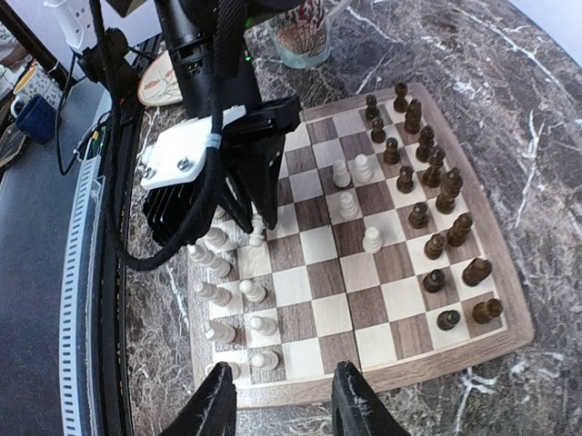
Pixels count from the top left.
Seen from the camera, the surface at (x=165, y=351) lies at a depth of 11.2 inches.
The additional distance from the camera to the surface at (x=95, y=192), beyond the surface at (x=235, y=351), is 6.5 inches.
From the lens, the surface at (x=74, y=149) is about 19.3 inches away.
From the viewpoint of this photo, the surface at (x=97, y=343) is 12.0 inches away.
